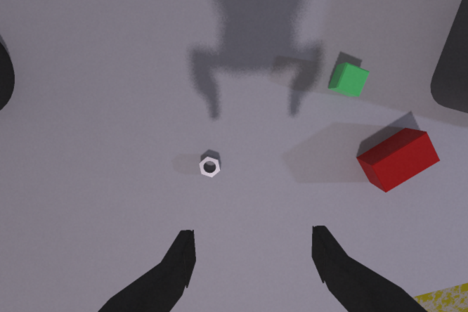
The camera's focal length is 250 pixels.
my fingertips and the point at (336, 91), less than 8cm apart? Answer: no
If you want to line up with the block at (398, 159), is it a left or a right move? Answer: From what I can see, right.
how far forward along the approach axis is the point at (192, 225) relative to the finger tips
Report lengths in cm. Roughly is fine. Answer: 13cm or so.
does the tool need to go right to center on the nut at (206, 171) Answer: no
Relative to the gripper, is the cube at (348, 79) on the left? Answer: no
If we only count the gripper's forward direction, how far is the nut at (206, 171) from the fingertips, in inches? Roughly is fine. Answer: Something like 5in.
